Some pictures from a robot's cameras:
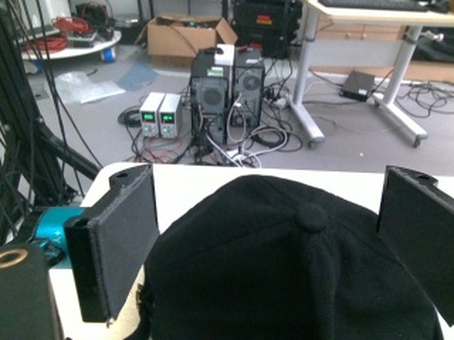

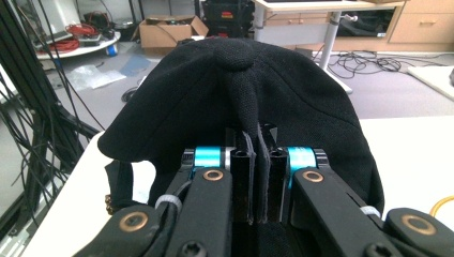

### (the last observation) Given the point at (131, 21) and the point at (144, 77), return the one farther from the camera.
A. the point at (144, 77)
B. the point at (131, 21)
B

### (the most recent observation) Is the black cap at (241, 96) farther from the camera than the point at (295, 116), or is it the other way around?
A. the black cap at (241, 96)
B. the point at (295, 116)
B

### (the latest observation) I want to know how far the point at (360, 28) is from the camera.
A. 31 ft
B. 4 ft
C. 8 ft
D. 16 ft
C

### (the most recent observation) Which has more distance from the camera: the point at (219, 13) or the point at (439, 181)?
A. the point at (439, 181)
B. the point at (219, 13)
B

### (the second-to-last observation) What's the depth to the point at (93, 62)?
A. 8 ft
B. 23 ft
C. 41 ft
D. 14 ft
A

